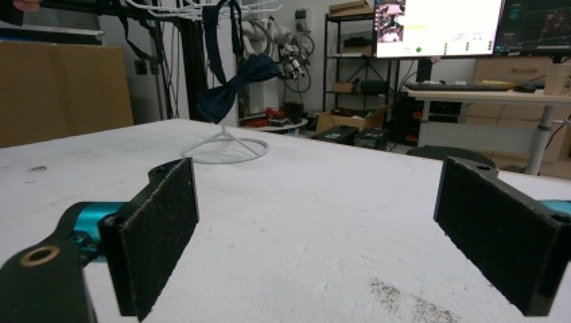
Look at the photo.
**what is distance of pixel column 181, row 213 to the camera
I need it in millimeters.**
83 mm, roughly.

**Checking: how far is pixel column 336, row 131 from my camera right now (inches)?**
Pixel column 336, row 131 sits about 74.6 in away.

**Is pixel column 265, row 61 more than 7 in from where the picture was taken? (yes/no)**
Yes

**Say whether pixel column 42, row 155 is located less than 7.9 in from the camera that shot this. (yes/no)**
No

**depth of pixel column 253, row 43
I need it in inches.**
That's 119.3 in.

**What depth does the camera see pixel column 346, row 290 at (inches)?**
7.3 in from the camera.

